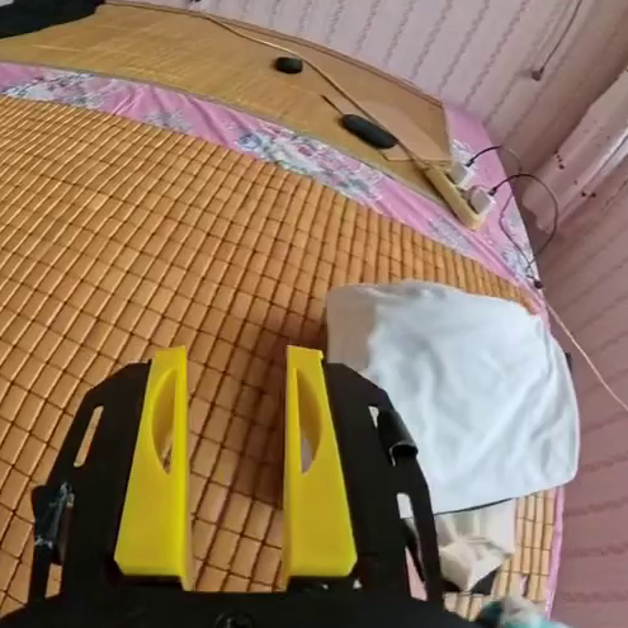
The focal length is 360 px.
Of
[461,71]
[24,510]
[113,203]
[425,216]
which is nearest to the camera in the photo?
[24,510]

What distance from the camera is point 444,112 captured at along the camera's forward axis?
113.7 cm

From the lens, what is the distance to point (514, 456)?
0.30 m

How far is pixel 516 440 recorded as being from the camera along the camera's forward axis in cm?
30.9

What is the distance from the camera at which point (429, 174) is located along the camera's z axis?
746mm

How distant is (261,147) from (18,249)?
1.406ft

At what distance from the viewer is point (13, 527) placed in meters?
0.18

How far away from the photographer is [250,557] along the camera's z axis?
0.829 ft

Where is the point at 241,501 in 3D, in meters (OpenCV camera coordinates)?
(-0.058, 0.163, 0.277)

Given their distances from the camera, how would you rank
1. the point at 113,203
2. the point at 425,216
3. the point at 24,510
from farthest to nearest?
the point at 425,216, the point at 113,203, the point at 24,510

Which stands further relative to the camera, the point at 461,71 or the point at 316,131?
the point at 461,71

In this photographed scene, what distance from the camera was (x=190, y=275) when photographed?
390 mm

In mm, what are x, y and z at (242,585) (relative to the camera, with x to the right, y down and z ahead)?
(-49, 225, 237)

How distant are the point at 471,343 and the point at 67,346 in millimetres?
379

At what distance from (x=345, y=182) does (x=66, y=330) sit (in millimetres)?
505

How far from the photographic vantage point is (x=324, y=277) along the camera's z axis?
461 mm

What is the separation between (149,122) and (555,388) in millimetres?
711

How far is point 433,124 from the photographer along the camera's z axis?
100.0 cm

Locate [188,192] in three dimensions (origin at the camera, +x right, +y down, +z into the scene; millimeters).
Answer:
(-171, -175, 466)

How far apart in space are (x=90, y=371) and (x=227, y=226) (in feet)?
0.84

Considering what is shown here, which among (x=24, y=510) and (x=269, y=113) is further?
(x=269, y=113)

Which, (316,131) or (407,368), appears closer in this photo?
(407,368)

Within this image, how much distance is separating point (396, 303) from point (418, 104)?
1.06 m
